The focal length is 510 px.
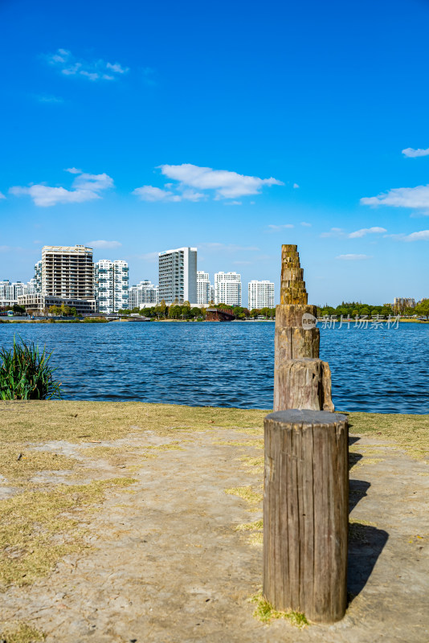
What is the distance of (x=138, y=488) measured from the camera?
6168mm

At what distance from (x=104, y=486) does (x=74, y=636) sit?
298 centimetres

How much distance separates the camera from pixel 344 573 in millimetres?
3354

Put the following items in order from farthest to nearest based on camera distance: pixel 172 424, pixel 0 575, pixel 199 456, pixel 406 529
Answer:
1. pixel 172 424
2. pixel 199 456
3. pixel 406 529
4. pixel 0 575

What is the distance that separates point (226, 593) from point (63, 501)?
256 cm

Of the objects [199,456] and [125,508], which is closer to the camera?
[125,508]

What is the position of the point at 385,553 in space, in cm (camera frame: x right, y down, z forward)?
(147, 200, 440)

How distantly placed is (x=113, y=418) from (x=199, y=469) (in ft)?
15.3

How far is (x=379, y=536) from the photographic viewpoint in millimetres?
4746

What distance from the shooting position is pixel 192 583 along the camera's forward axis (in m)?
3.86

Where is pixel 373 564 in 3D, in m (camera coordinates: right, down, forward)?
(1.31, 2.00, 4.20)

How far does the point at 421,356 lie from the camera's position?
1902 inches

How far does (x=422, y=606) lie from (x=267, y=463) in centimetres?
151

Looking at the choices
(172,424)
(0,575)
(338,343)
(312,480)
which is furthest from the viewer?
(338,343)

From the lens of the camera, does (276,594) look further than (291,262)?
No

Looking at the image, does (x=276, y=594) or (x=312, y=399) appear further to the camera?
(x=312, y=399)

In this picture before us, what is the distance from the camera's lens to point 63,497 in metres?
5.73

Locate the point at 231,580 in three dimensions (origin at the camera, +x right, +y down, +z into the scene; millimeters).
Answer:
(132, 1986, 3908)

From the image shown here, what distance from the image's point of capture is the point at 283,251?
28.8 feet

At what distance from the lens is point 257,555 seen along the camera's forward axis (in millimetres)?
4340

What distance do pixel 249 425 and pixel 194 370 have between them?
21.8 meters

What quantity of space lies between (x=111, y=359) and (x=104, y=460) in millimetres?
34721

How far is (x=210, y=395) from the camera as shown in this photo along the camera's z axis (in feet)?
70.4
